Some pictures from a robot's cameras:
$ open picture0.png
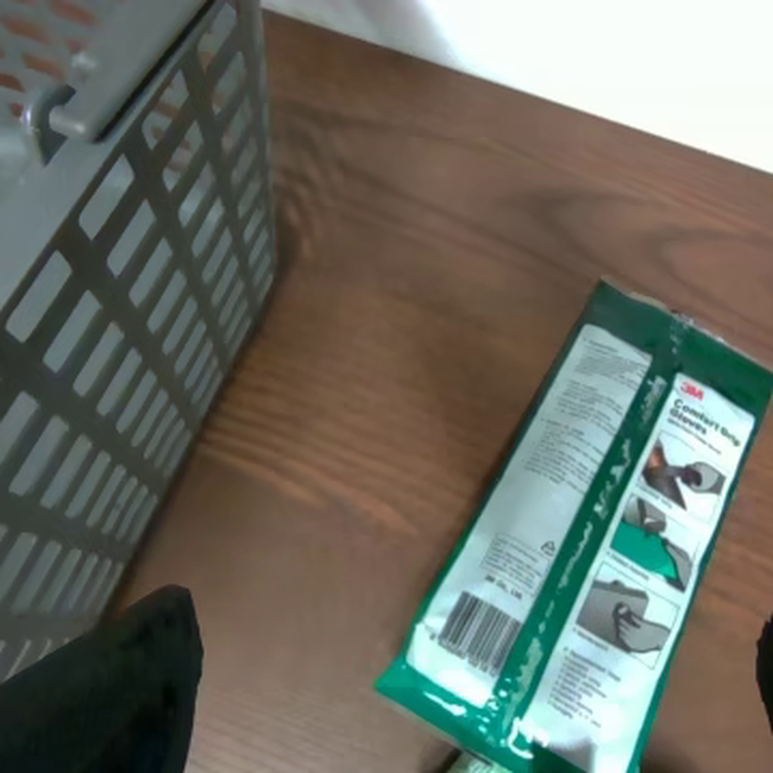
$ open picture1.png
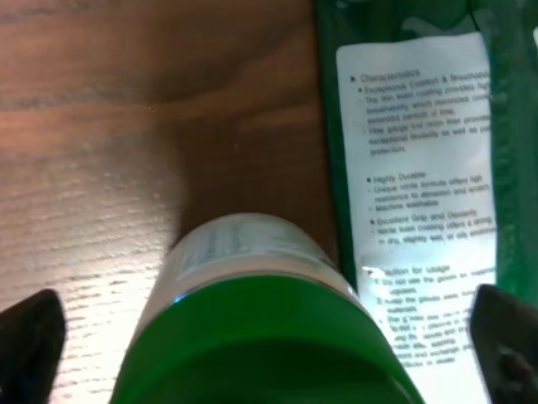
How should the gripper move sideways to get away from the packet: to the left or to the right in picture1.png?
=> Left
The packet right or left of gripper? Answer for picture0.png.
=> Right
